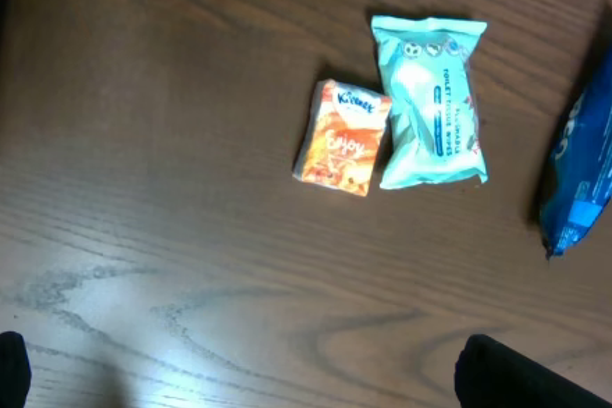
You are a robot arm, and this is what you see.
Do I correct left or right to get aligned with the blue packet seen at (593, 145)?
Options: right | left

right

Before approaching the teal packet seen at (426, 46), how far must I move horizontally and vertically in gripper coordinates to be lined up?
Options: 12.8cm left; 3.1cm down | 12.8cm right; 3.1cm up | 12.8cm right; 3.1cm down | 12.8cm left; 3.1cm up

12.8cm right; 3.1cm up

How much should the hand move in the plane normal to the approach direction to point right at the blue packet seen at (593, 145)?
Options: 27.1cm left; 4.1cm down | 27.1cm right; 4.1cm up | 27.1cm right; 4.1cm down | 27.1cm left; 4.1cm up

27.1cm right; 4.1cm down

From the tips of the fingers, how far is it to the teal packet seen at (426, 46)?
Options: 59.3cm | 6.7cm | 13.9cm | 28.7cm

28.7cm

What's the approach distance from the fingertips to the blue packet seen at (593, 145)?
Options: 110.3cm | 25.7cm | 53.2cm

25.7cm

